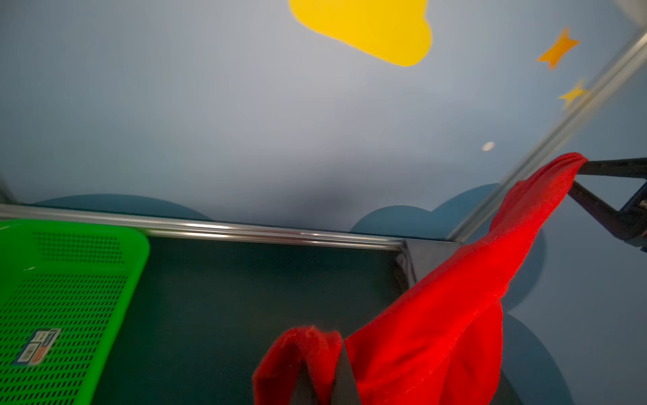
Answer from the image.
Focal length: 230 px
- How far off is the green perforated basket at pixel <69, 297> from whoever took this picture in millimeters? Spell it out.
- Four hundred ten millimetres.
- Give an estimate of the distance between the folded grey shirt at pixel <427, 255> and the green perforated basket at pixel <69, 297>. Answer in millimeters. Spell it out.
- Eight hundred eleven millimetres.
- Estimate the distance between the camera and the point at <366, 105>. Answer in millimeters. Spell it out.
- Four hundred fifty-three millimetres.
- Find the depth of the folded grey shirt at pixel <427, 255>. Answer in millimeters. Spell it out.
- Six hundred sixty-five millimetres.
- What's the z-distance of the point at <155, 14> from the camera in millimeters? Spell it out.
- Three hundred nine millimetres.
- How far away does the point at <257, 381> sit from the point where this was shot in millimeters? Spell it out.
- One hundred fifteen millimetres.
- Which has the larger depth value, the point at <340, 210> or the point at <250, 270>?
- The point at <340, 210>.
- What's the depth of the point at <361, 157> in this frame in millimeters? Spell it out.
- Five hundred forty-three millimetres.
